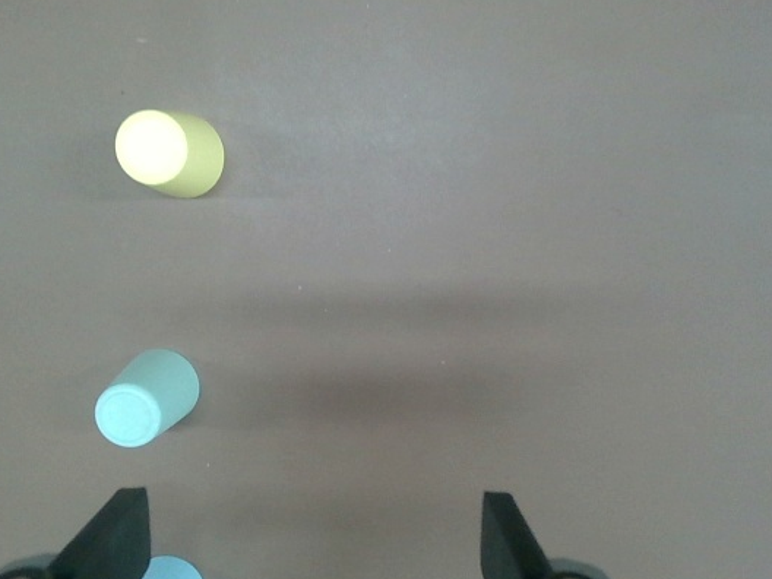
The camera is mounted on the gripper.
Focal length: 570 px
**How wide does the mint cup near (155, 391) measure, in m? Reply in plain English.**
The breadth of the mint cup near (155, 391) is about 0.063 m.

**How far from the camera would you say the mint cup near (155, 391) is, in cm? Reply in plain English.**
From the lens, the mint cup near (155, 391) is about 47.7 cm away.

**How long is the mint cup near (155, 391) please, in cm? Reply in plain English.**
From one end to the other, the mint cup near (155, 391) is roughly 9.8 cm.

